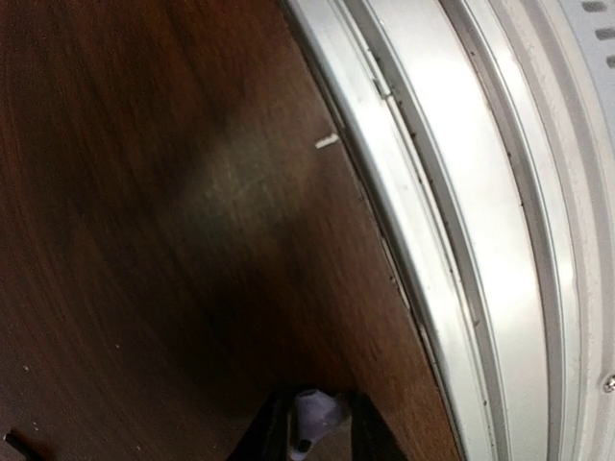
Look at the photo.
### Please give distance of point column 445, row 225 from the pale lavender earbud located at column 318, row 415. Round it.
about 7 centimetres

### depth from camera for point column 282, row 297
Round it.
about 9 centimetres

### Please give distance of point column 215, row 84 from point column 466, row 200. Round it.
about 8 centimetres

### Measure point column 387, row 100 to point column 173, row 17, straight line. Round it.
about 7 centimetres

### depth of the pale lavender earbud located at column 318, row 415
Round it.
about 9 centimetres

